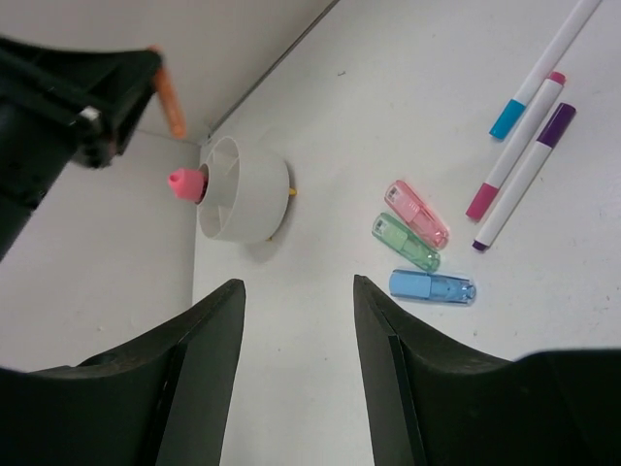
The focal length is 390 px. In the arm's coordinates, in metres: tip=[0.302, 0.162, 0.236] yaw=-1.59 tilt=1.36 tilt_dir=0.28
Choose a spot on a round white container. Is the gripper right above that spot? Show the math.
Round white container: pixel (251, 198)
Going straight down, the gripper lands at: (550, 319)
Error right in the image ≈ -0.294 m
Error up in the image ≈ 0.180 m
Image right, in the arm's axes = (cos(yaw), sin(yaw)) = (cos(-1.59), sin(-1.59)) = (-0.019, -1.000)
Image up, in the arm's axes = (-sin(yaw), cos(yaw)) = (1.000, -0.019)
Move = error right * image right + error up * image up = -0.294 * (-0.019, -1.000) + 0.180 * (1.000, -0.019) = (0.186, 0.291) m
New position = tip + move = (0.302, 0.162) + (0.186, 0.291) = (0.488, 0.453) m
Distance to move = sqrt(0.186^2 + 0.291^2) = 0.345 m
Lined up (within 0.02 m)? 0.345 >= 0.02, so no
